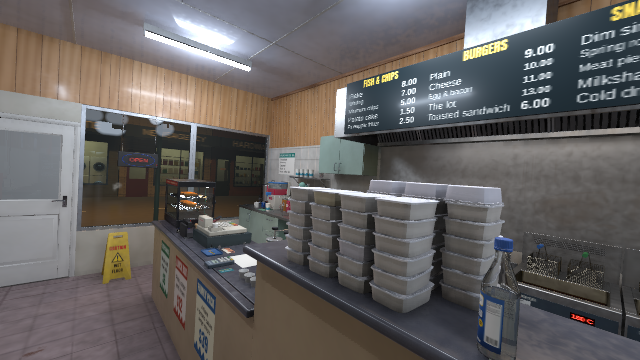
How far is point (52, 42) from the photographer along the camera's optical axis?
10.503ft

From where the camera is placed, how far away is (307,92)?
443.5cm

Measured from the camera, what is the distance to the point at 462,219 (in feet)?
2.378

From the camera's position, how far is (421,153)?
9.437 ft

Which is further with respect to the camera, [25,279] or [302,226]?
[25,279]

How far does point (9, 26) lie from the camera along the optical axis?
2969mm

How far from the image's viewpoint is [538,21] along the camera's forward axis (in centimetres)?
172.7

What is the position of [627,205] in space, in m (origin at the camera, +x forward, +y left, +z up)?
(1.769, -2.103, -0.174)

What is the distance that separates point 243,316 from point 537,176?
2.434 meters

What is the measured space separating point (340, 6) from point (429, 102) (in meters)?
1.201

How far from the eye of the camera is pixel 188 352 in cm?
194.2

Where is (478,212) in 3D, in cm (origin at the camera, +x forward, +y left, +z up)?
(69.3, -42.5, -8.7)

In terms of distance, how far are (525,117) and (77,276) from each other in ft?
16.840

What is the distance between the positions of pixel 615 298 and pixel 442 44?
248.4 cm

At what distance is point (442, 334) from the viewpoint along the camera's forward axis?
583mm

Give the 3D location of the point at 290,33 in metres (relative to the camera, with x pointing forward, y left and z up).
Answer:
(2.767, 0.316, 1.567)

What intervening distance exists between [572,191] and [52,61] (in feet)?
18.404

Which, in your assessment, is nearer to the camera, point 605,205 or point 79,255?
point 605,205

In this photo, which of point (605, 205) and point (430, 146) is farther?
point (430, 146)

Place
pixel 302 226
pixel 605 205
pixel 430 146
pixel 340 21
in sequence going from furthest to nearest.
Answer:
1. pixel 430 146
2. pixel 340 21
3. pixel 605 205
4. pixel 302 226

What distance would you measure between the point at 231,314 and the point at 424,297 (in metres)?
1.110

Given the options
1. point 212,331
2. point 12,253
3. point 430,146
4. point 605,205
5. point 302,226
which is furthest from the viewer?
point 12,253

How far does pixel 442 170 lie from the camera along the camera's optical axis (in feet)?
8.858
